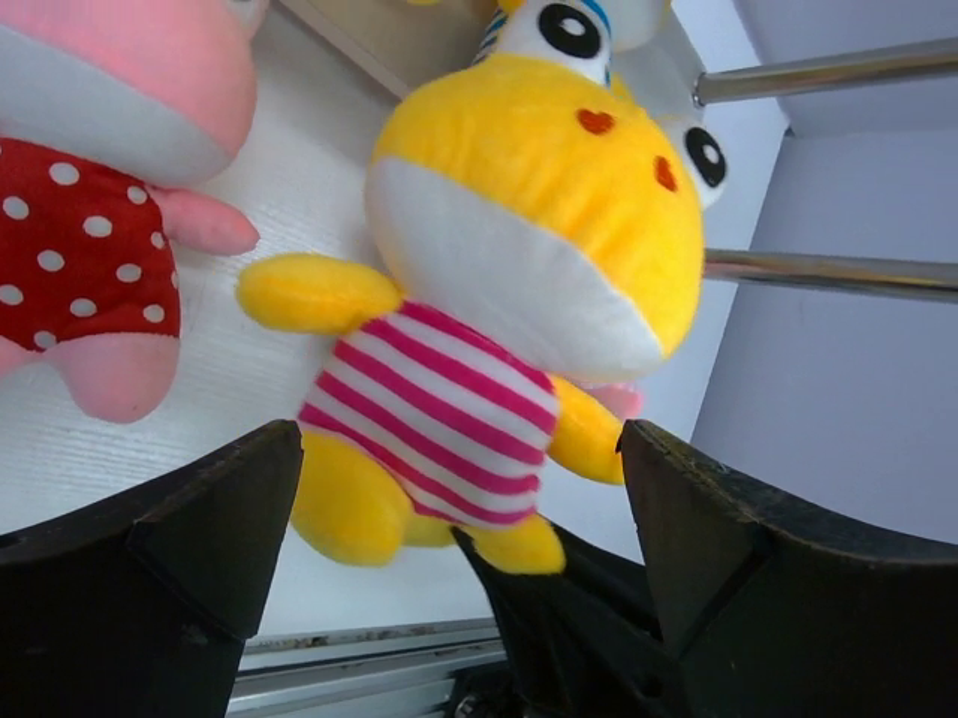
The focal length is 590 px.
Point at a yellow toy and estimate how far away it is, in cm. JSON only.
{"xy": [533, 208], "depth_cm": 16.2}
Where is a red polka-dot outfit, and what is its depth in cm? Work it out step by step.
Location: (87, 268)
Endpoints: (90, 162), (90, 334)
Size in pixels = 334 − 162 = 172 px
Actual size ≈ 6.2 cm
Depth = focal length × actual size ÷ size in pixels = 590 × 6.2 ÷ 172 = 21.3 cm
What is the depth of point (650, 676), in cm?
18.9
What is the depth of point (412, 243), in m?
0.17
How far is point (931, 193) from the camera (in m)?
0.74
